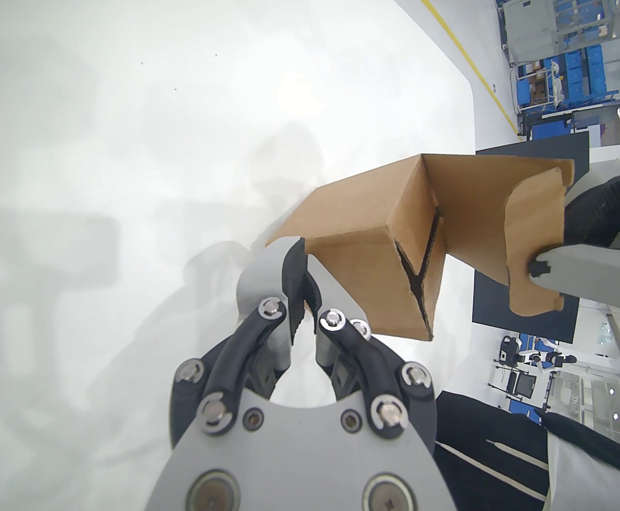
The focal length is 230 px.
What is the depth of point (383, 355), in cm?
7.7
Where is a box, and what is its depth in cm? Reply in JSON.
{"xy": [384, 229], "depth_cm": 10.3}
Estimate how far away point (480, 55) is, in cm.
278.8
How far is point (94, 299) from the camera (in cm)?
10.6
